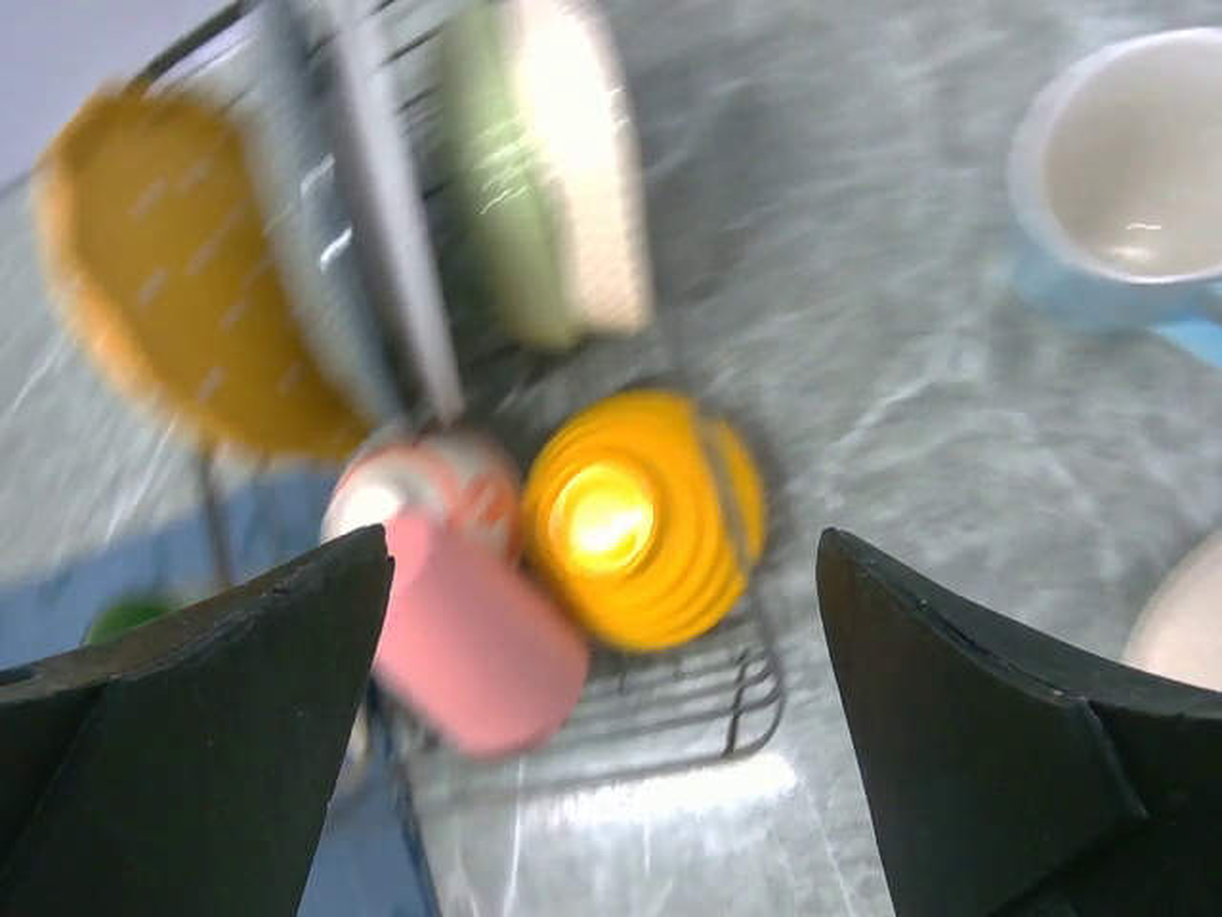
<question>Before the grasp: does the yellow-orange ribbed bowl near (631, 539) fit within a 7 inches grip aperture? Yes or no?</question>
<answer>Yes.</answer>
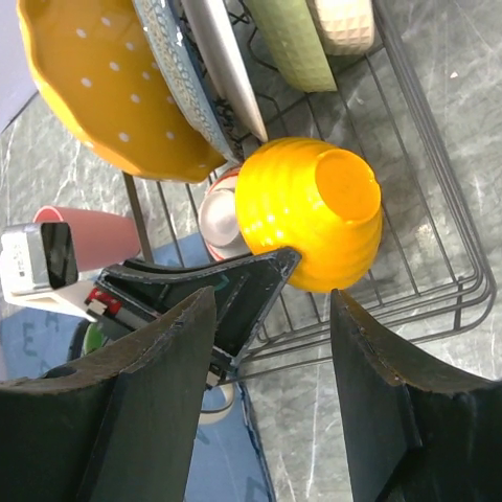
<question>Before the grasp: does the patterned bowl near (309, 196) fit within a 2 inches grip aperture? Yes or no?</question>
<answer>No.</answer>
